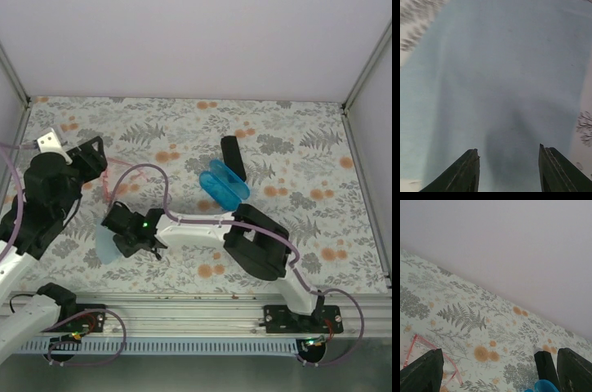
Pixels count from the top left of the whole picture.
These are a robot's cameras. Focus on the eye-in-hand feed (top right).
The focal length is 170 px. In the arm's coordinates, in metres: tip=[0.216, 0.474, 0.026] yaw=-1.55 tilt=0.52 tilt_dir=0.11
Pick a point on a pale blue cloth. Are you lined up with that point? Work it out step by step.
Pale blue cloth: pixel (491, 72)
Where the gripper would land: (514, 152)
Error right in the picture ~ -0.015 m
Error up in the picture ~ 0.052 m
Picture right, in the arm's axes = (cos(yaw), sin(yaw)) = (cos(-1.55), sin(-1.55)) = (0.021, -1.000)
Picture up, in the arm's axes = (-sin(yaw), cos(yaw)) = (1.000, 0.021)
Move = error right * picture right + error up * picture up = -0.015 * (0.021, -1.000) + 0.052 * (1.000, 0.021) = (0.052, 0.016) m
New position = tip + move = (0.216, 0.474) + (0.052, 0.016) = (0.268, 0.490) m
Length of the move = sqrt(0.052**2 + 0.016**2) = 0.054 m
Lined up (within 0.02 m)? 0.054 >= 0.02, so no
